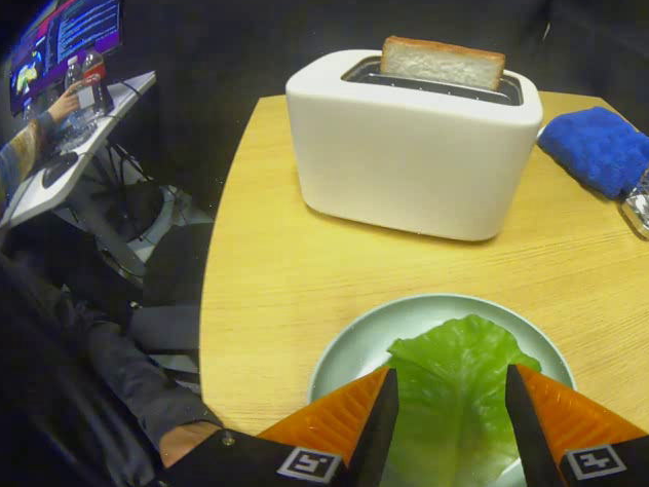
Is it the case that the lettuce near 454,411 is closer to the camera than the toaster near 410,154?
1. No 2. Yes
2. Yes
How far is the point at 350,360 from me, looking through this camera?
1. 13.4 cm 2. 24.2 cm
2. 24.2 cm
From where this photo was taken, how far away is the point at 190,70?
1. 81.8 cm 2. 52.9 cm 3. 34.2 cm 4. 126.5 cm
1. 81.8 cm
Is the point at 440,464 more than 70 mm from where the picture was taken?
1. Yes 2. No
1. Yes
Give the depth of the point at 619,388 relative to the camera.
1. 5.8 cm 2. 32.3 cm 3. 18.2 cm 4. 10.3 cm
3. 18.2 cm
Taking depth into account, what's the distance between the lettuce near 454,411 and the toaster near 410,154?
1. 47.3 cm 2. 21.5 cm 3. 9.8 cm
2. 21.5 cm
